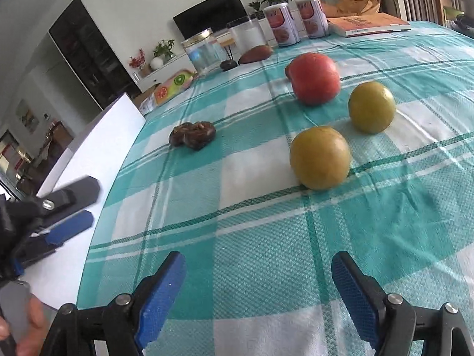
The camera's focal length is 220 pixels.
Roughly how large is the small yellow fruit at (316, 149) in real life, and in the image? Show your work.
Real span ≈ 4.7 cm
Edges: (307, 129), (333, 186)
Span in pixels = √((333 - 307)² + (186 - 129)²) = 63 px
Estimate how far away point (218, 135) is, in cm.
29.2
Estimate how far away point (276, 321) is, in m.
0.123
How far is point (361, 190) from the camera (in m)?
0.159
